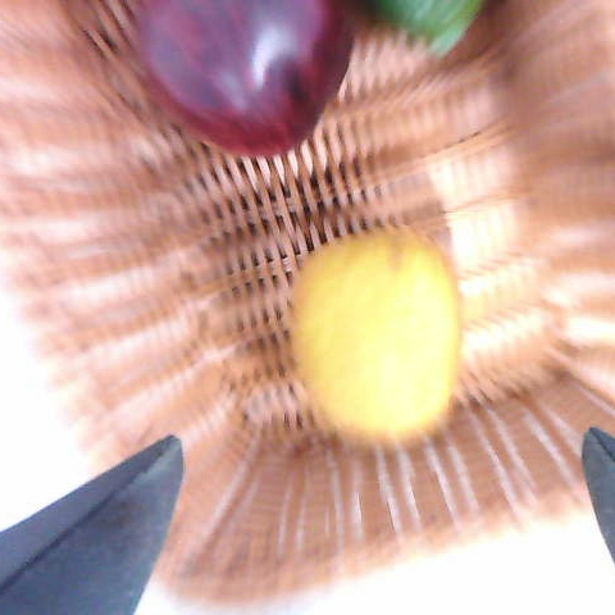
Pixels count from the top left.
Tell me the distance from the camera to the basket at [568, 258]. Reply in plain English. Roughly 0.200 meters.
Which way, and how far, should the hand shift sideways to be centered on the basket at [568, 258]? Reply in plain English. Roughly 0.062 meters to the right.
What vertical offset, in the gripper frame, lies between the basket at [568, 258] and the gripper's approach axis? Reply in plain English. Roughly 0.017 meters up.
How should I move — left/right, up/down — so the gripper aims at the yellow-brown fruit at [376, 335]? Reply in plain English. About 0.004 meters to the left and 0.001 meters up.
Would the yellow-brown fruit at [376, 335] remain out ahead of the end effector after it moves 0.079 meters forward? No
